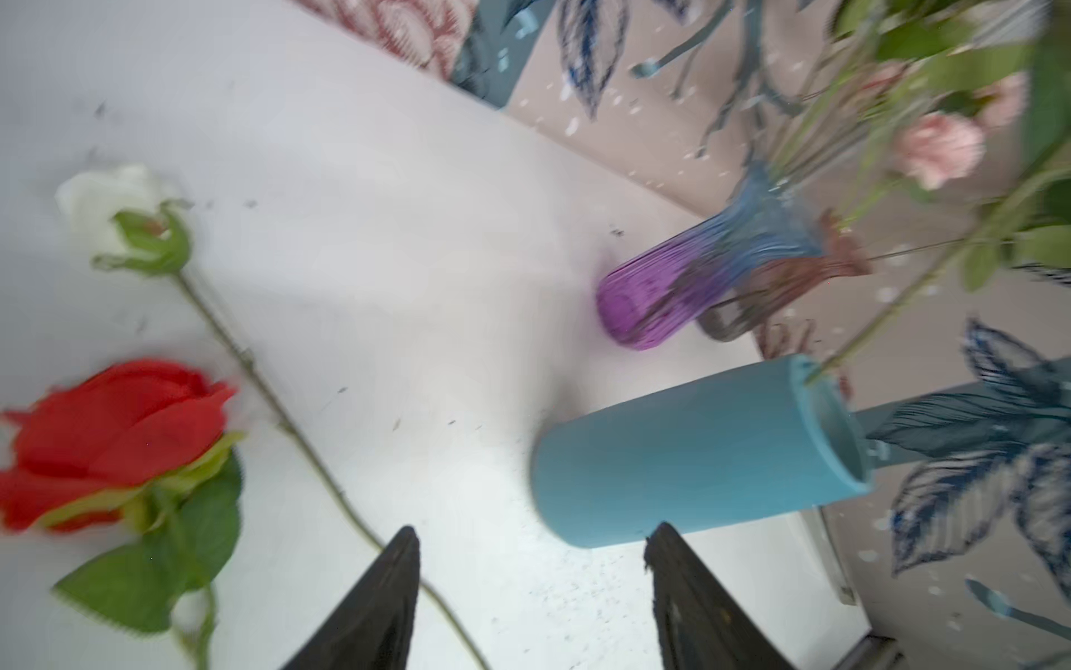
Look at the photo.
Who's closer to the camera, the green stem seen at (x=288, y=424) or the red rose?
Answer: red rose
Guess how far the vase seen at (x=742, y=445) is from the lens. In inches, please. No need to be exact. Digits only.
Answer: 8
In the real world, how long is the vase seen at (x=742, y=445)? In inches, please. No need to be exact. Digits only.
Answer: 9
